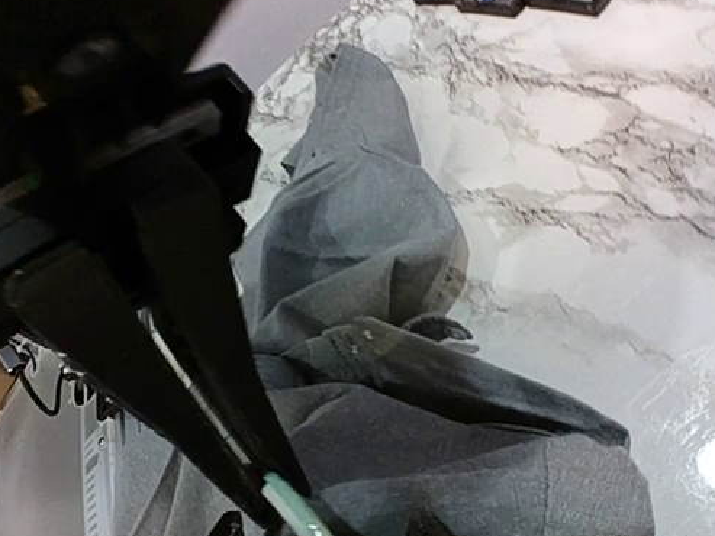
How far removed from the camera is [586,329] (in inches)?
8.21

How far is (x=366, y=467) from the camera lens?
133mm

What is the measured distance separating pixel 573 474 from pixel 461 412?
6.9 cm

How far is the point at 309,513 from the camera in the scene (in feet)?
0.315

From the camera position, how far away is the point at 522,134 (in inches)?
11.30

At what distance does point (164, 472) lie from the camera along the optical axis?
28.7 centimetres

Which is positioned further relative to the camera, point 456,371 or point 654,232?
point 654,232

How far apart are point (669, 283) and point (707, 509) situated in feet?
0.323

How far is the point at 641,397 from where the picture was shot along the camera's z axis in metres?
0.178

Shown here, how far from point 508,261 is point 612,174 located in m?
0.074

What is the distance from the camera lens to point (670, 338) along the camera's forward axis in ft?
0.597

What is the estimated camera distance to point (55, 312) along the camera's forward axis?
3.30 inches

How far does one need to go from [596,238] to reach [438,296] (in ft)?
0.297

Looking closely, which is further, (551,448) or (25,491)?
(25,491)

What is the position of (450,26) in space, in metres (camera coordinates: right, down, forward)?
(0.084, -0.210, 0.394)

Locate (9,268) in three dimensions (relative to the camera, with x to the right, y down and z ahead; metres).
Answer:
(-0.069, 0.000, 0.081)

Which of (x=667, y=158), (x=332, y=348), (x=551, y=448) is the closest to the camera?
(x=551, y=448)

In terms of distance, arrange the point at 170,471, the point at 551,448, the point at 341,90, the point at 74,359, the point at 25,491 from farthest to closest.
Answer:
the point at 25,491 > the point at 341,90 > the point at 170,471 > the point at 551,448 > the point at 74,359

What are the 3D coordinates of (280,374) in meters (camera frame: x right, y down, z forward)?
(-0.032, 0.044, 0.200)

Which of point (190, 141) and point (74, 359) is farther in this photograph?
point (190, 141)

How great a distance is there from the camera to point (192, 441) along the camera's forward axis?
0.316ft

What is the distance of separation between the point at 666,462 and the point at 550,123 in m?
0.201

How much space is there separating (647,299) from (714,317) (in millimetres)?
33
